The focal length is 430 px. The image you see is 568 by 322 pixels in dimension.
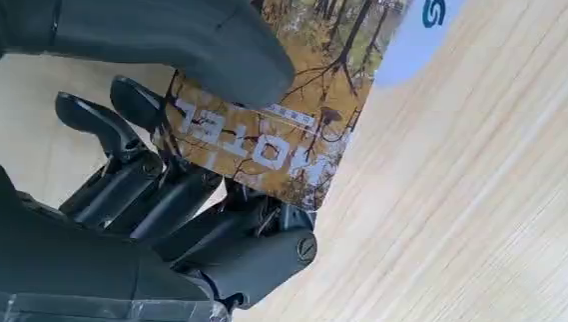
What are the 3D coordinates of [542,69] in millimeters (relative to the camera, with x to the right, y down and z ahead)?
(102, -36, 170)

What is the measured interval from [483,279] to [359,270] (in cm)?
6.8

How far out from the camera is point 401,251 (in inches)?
8.22

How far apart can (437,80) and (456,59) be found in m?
0.010

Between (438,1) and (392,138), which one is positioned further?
(392,138)

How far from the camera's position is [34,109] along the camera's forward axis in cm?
15.2

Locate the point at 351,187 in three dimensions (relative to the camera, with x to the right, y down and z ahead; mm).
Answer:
(29, 11, 185)

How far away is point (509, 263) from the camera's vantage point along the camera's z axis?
22.3 cm

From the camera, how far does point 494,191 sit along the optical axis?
0.198 metres

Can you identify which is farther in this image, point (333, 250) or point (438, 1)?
point (333, 250)

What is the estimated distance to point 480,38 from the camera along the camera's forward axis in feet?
0.526

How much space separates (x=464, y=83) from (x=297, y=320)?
13.9 centimetres

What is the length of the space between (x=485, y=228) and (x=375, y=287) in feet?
0.197

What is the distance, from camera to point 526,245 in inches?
8.57

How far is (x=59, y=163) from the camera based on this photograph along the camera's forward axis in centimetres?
16.4

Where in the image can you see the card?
(299,52)

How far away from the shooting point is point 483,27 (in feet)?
0.520

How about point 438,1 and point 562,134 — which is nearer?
point 438,1
